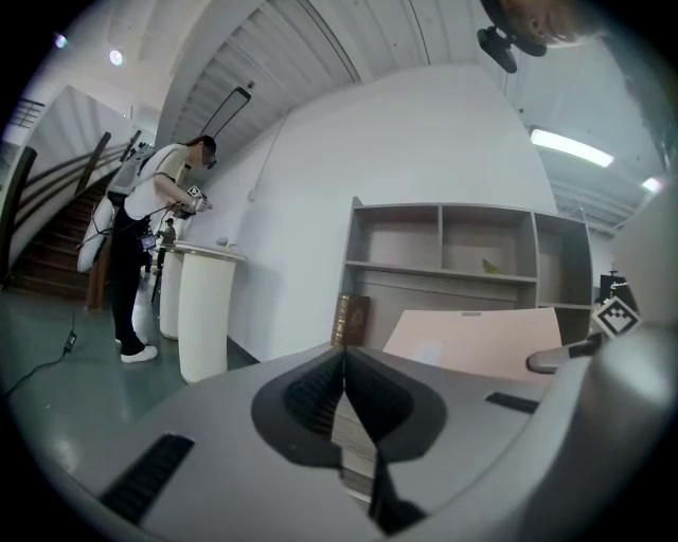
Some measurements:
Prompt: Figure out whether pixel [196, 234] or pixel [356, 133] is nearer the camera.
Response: Pixel [356, 133].

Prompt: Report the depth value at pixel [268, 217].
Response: Around 107.5 cm.

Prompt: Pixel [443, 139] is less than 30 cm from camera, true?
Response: No.

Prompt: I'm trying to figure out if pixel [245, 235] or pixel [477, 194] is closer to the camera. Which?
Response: Pixel [477, 194].

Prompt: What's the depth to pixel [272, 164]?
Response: Around 122.5 cm.

